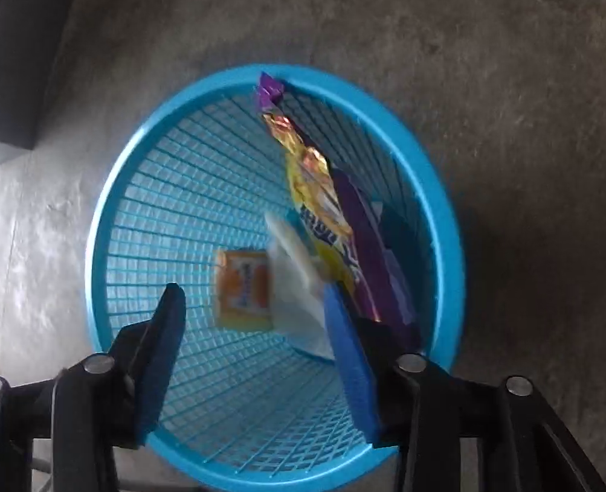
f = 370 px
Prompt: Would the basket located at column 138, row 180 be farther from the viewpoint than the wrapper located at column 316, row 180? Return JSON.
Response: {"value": true}

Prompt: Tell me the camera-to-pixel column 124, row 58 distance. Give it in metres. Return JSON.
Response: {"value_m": 0.587}

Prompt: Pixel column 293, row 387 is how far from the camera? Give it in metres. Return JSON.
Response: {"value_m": 0.304}

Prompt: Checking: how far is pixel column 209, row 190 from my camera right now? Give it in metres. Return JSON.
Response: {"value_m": 0.307}

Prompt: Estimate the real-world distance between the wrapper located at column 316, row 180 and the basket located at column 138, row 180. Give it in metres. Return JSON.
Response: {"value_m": 0.167}

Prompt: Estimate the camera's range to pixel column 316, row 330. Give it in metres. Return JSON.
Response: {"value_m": 0.338}

